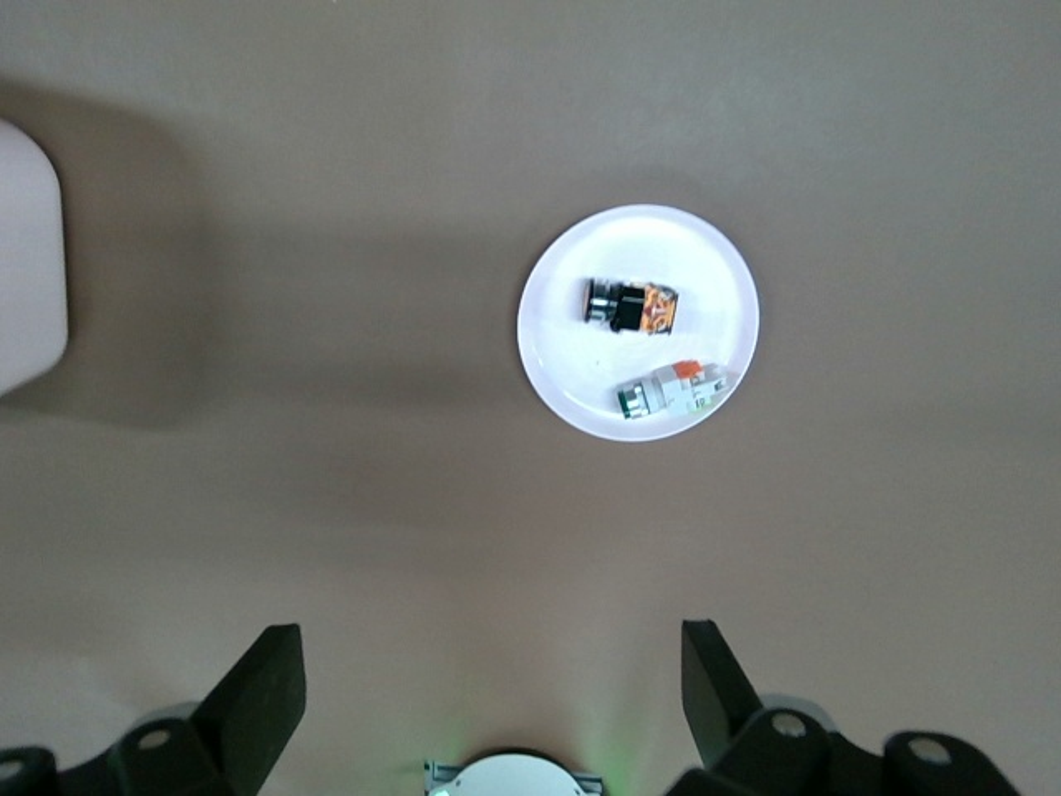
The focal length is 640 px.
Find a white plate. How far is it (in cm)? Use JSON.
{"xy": [576, 360], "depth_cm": 51.8}
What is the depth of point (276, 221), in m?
0.49
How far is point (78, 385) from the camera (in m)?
0.54
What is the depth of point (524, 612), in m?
0.61
